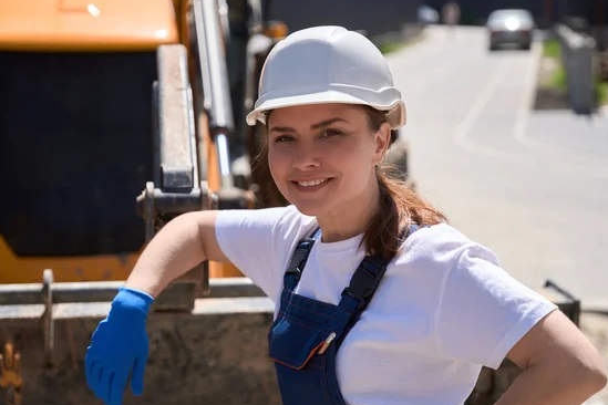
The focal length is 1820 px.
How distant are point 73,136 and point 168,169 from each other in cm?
196

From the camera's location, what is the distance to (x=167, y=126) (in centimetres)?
744

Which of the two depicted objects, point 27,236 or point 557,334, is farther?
point 27,236

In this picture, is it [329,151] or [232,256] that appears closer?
[329,151]

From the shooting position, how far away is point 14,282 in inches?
330

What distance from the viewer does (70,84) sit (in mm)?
8650

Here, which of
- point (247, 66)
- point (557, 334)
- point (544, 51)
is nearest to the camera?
point (557, 334)

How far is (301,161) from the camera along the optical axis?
423 cm

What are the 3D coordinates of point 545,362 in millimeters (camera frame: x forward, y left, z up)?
(3699, -491, -325)

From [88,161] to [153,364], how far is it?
8.27ft

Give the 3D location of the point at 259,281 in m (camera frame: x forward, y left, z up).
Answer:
(5.11, 0.12, -0.22)

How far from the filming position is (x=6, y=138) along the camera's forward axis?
8607mm

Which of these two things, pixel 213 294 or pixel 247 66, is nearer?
pixel 213 294

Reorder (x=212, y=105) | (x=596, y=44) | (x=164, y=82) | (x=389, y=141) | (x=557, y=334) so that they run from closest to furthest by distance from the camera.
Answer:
(x=557, y=334)
(x=389, y=141)
(x=164, y=82)
(x=212, y=105)
(x=596, y=44)

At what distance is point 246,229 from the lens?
5095mm

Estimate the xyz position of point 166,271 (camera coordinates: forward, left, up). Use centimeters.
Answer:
(509, 38, -19)

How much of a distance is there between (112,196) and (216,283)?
7.18 feet

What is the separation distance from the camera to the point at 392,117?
450 centimetres

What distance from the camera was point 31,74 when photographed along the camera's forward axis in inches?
339

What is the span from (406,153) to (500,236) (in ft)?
18.2

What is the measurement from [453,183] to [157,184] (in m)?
17.2

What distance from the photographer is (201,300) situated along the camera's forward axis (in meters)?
6.36

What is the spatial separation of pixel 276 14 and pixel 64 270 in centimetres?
6841
